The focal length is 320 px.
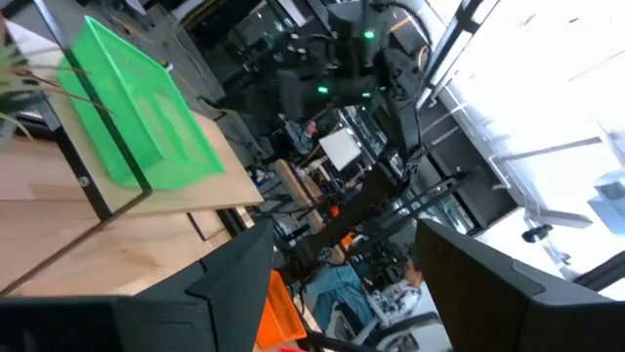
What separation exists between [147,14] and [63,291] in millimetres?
5195

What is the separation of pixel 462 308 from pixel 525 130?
432.7cm

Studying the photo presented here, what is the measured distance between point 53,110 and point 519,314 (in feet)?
1.096

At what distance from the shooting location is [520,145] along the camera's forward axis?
3832 mm

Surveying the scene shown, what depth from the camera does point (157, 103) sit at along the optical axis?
1.225ft

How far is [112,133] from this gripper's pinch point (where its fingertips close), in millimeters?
236

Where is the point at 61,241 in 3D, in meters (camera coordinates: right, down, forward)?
(-0.302, 0.073, 0.371)

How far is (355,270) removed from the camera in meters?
2.816

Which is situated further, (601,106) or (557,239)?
(557,239)

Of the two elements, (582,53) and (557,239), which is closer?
(582,53)

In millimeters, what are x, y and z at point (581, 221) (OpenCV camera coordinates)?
(3086, 489, 3630)

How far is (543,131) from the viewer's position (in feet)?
11.239

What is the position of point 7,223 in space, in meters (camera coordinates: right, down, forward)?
(-0.323, 0.046, 0.328)

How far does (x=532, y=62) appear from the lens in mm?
2982

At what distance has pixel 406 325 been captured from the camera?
2.746 meters

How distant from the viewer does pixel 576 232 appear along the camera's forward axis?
370.2 centimetres

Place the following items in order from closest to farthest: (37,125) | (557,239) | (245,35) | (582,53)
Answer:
(37,125)
(582,53)
(557,239)
(245,35)

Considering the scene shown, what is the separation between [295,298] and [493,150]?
13.904 ft

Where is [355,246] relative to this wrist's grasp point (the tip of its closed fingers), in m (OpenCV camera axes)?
(0.334, 0.557, 2.591)

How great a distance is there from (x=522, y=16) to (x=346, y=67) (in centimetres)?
323.2

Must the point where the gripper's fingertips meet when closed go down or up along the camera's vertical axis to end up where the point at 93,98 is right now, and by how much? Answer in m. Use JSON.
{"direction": "up", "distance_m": 0.087}

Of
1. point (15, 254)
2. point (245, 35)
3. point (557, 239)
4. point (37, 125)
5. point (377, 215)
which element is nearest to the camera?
point (15, 254)

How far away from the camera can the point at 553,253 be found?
391.6 cm

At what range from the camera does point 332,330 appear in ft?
9.902

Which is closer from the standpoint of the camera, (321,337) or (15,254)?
(15,254)

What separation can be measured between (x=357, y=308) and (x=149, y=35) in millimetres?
4152

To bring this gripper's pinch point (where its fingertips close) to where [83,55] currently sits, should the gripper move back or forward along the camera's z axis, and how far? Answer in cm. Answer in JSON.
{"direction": "forward", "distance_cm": 15.6}
